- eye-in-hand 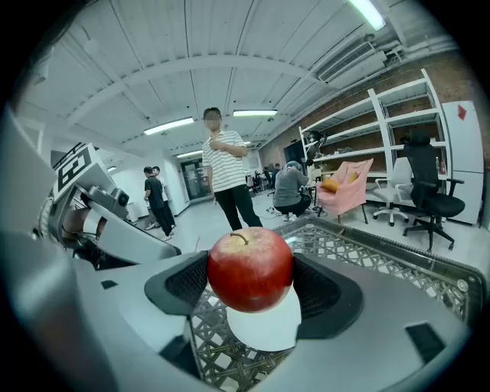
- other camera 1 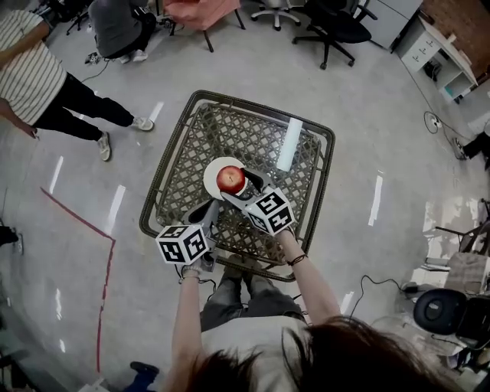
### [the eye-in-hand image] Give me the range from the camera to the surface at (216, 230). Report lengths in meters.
I'd estimate 2.43 metres.

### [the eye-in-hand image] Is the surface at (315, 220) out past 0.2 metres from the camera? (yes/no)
yes

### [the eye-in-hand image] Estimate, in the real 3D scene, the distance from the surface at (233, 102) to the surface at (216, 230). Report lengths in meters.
3.21 metres or so.

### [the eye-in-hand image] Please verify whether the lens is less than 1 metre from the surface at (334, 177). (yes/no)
no

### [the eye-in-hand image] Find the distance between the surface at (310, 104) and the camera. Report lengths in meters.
Estimated at 2.79 metres.

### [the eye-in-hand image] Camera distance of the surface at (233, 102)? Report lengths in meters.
I'd estimate 2.53 metres.

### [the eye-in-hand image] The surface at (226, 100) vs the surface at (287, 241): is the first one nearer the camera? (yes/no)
no

